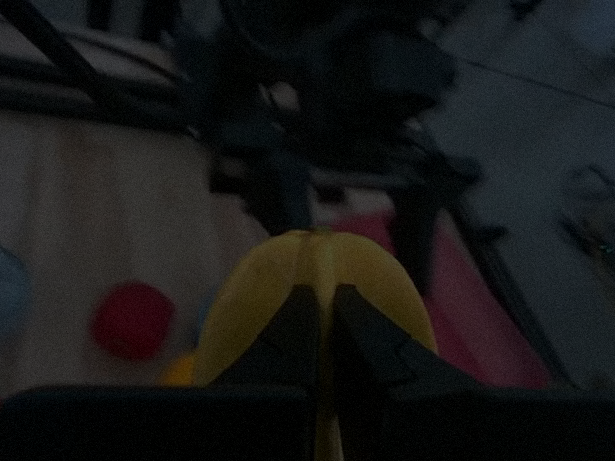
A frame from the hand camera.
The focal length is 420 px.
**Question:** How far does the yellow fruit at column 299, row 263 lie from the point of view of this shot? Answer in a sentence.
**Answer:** As far as I can tell, the yellow fruit at column 299, row 263 is 11.4 centimetres from the camera.

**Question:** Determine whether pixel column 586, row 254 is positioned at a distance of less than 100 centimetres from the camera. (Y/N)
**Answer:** N

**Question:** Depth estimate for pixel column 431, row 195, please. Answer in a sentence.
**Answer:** Measured from the camera, pixel column 431, row 195 is 26.8 centimetres away.

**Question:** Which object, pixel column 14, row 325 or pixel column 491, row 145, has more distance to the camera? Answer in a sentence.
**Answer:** Depth comparison of pixel column 14, row 325 and pixel column 491, row 145: the farther is pixel column 491, row 145.

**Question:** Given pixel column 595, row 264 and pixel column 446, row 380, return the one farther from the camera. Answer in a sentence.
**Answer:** Checking pixel column 595, row 264 against pixel column 446, row 380, the farther from the camera turns out to be pixel column 595, row 264.

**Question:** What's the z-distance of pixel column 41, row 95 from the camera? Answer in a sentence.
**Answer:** The camera is separated from pixel column 41, row 95 by 44.8 centimetres.

